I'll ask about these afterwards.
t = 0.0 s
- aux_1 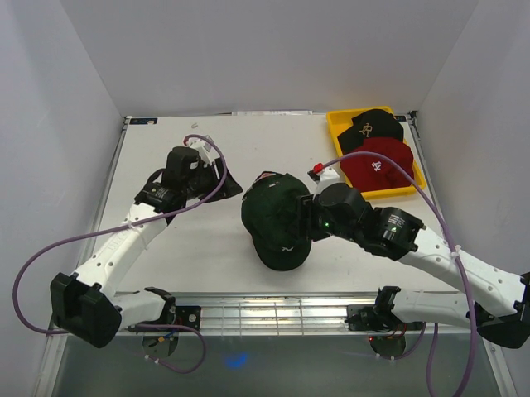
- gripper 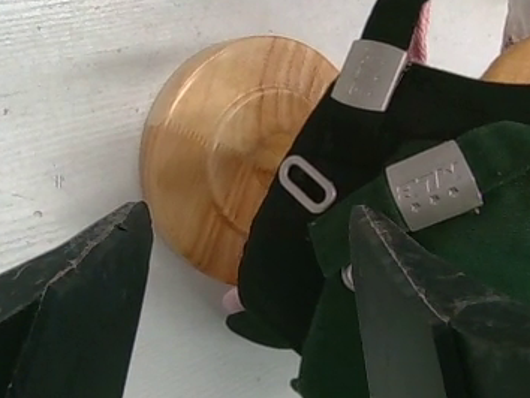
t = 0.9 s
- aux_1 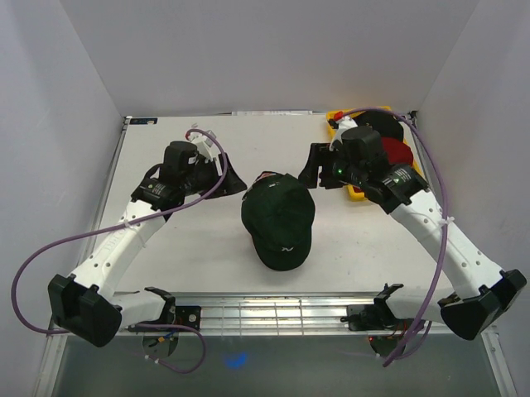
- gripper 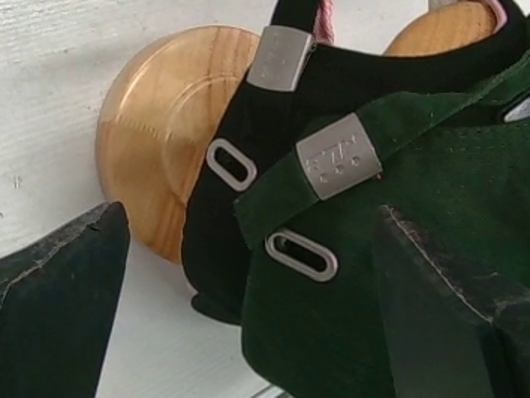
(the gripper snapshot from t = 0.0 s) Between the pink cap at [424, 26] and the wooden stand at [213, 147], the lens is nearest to the pink cap.
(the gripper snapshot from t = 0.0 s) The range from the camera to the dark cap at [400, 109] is 17 cm.
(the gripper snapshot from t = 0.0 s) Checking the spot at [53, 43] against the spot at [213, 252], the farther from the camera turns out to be the spot at [213, 252].
